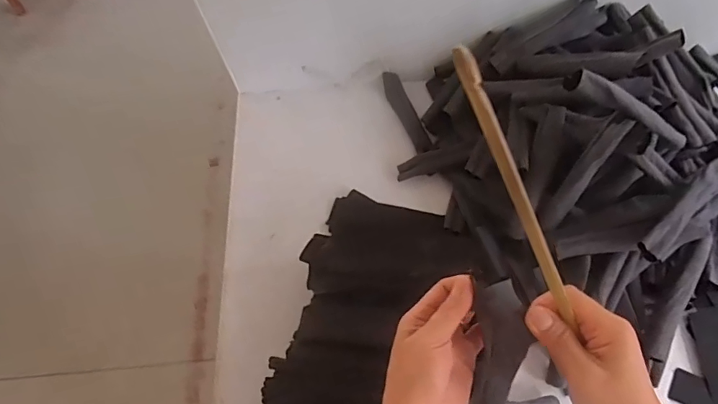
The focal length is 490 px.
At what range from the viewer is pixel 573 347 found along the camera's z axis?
329mm

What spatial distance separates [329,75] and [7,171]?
1346 millimetres

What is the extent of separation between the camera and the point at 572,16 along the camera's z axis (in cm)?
76.4

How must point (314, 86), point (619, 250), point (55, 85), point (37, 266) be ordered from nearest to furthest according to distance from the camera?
point (619, 250), point (314, 86), point (37, 266), point (55, 85)

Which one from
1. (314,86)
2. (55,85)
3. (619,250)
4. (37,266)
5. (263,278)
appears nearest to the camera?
(619,250)

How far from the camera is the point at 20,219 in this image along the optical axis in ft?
5.90

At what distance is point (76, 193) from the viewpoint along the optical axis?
1.82 meters

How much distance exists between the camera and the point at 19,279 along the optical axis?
1.81 meters

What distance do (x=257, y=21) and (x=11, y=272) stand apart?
1.45 meters

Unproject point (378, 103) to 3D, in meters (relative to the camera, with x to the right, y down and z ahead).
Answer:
(0.042, -0.184, 0.953)

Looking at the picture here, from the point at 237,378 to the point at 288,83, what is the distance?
0.52 metres

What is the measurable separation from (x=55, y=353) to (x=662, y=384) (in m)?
1.93

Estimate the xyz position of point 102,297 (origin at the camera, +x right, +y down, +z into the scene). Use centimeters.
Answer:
(-89.6, 34.6, 186.4)

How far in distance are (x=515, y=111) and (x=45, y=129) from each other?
169.4cm

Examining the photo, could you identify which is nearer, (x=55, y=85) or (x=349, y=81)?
(x=349, y=81)

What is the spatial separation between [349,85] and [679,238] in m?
0.62

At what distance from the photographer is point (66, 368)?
6.003 feet

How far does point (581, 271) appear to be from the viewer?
0.63 metres

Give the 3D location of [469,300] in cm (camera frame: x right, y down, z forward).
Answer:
(8.7, 7.7, 36.9)

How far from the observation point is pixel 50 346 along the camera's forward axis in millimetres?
1849

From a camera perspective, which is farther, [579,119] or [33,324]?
[33,324]

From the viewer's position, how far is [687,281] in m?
0.62

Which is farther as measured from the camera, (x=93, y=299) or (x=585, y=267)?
(x=93, y=299)
